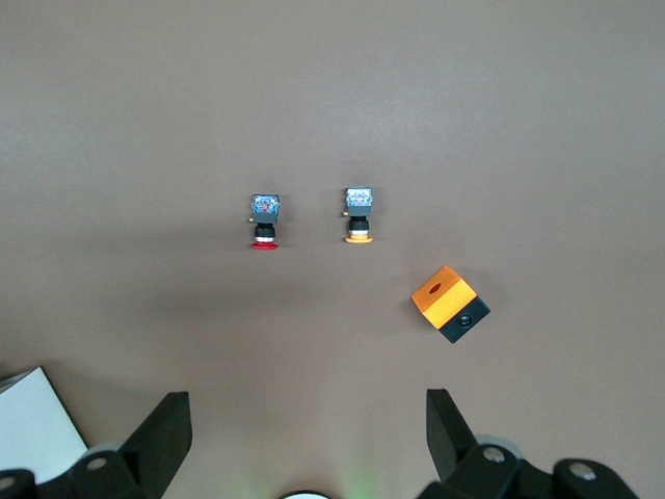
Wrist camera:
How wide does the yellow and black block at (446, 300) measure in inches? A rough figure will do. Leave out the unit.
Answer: 3
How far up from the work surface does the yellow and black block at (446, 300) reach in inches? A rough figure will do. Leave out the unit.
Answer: 3
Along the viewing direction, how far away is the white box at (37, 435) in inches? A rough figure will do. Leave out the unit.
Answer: 23
